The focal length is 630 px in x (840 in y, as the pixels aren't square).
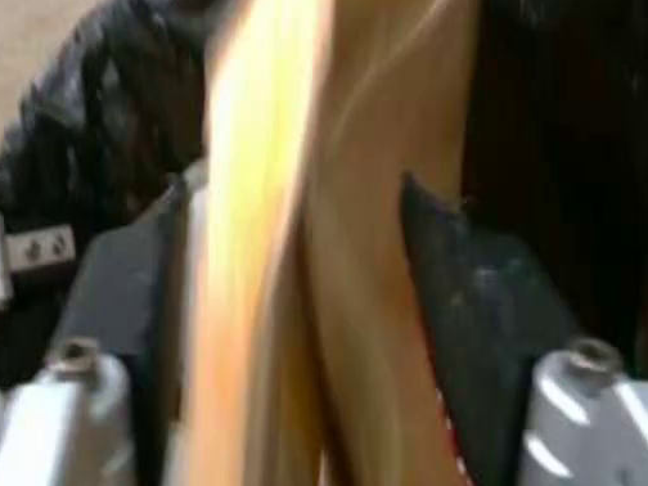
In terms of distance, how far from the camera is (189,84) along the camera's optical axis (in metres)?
0.25

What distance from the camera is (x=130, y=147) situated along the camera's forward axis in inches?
10.00

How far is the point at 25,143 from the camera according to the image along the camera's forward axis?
9.34 inches

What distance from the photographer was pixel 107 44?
242 millimetres

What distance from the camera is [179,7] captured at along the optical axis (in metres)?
0.23

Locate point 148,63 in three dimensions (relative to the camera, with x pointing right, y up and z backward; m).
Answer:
(-0.071, 0.054, -0.245)

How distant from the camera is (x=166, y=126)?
0.26 meters

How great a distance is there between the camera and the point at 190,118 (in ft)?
0.84

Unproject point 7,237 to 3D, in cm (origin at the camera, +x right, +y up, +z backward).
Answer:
(-12.0, 0.2, -22.6)

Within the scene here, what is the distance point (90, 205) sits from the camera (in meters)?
0.25

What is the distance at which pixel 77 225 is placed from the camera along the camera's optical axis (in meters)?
0.25
